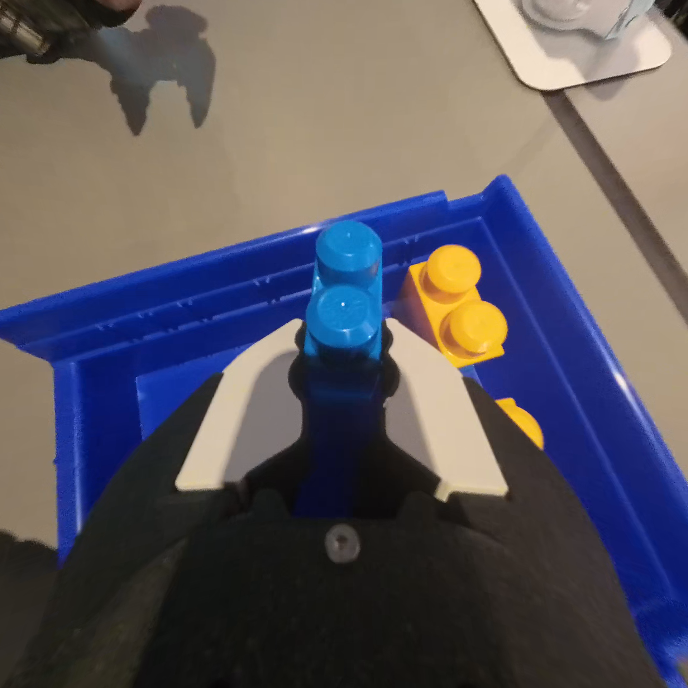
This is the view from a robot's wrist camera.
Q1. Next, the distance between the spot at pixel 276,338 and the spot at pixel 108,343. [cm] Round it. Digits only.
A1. 14

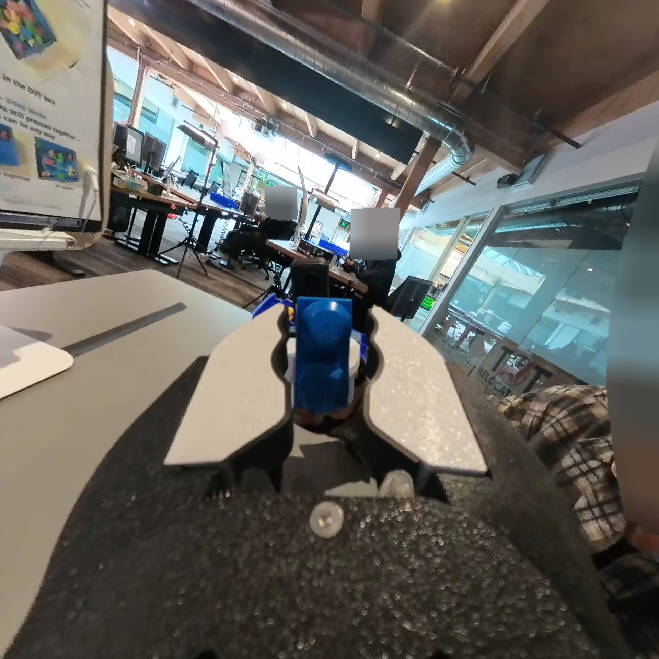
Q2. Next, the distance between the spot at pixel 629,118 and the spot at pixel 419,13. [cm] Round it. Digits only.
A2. 220

